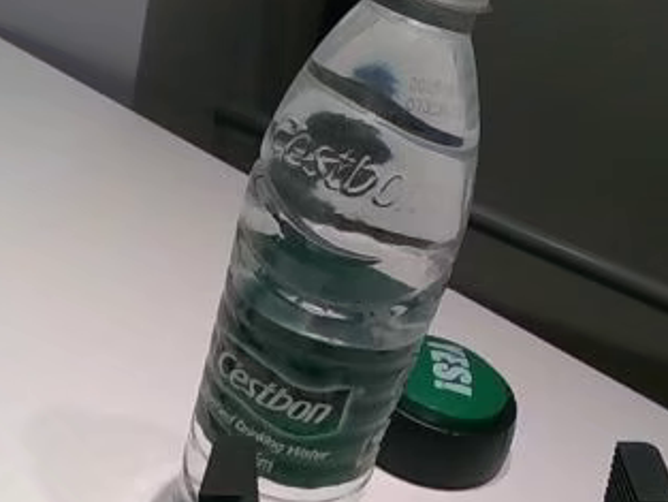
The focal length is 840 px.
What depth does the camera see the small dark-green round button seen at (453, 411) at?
37.2 cm, roughly.

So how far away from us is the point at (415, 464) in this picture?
I'd estimate 37.2 cm.

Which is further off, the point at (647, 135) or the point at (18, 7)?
The farther one is the point at (647, 135).

